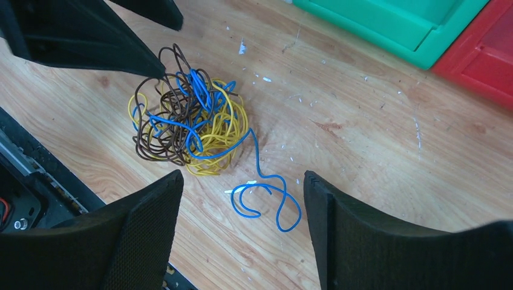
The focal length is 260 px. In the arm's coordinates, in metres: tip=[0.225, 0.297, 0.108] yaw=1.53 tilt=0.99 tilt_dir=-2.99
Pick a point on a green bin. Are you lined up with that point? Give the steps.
Green bin: at (414, 27)
Spot straight below the gripper: (276, 174)
Offset right in the picture ≈ 0.106 m
Offset up in the picture ≈ 0.101 m
Picture right, in the arm's axes = (cos(yaw), sin(yaw)) = (cos(1.53), sin(1.53)) = (0.041, 0.999)
Picture up, in the arm's axes = (-sin(yaw), cos(yaw)) = (-0.999, 0.041)
Move = offset right * picture right + offset up * picture up = 0.106 * (0.041, 0.999) + 0.101 * (-0.999, 0.041) = (-0.097, 0.110) m
New position = tip + move = (0.225, 0.297) + (-0.097, 0.110) = (0.128, 0.407) m
Length of the move = sqrt((-0.097)^2 + 0.110^2) = 0.147 m
Lined up (within 0.02 m)? 0.147 >= 0.02, so no
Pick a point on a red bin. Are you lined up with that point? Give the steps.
Red bin: at (474, 63)
Spot straight below the gripper: (276, 174)
Offset right in the picture ≈ 0.141 m
Offset up in the picture ≈ 0.074 m
Picture right, in the arm's axes = (cos(yaw), sin(yaw)) = (cos(1.53), sin(1.53)) = (0.041, 0.999)
Picture up, in the arm's axes = (-sin(yaw), cos(yaw)) = (-0.999, 0.041)
Move = offset right * picture right + offset up * picture up = 0.141 * (0.041, 0.999) + 0.074 * (-0.999, 0.041) = (-0.068, 0.144) m
New position = tip + move = (0.225, 0.297) + (-0.068, 0.144) = (0.157, 0.441) m
Length of the move = sqrt((-0.068)^2 + 0.144^2) = 0.159 m
Lined up (within 0.02 m)? 0.159 >= 0.02, so no
